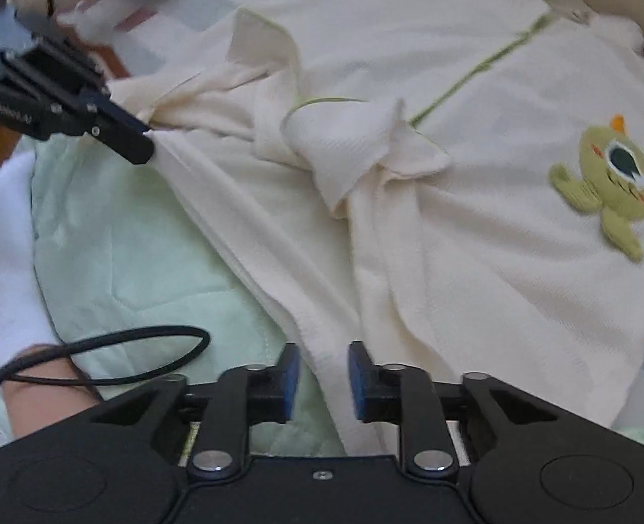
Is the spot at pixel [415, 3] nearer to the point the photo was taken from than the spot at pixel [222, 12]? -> Yep.
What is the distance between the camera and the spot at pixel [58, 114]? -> 17 centimetres.
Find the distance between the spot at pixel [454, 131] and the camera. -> 25 centimetres.
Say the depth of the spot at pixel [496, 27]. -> 29 centimetres.
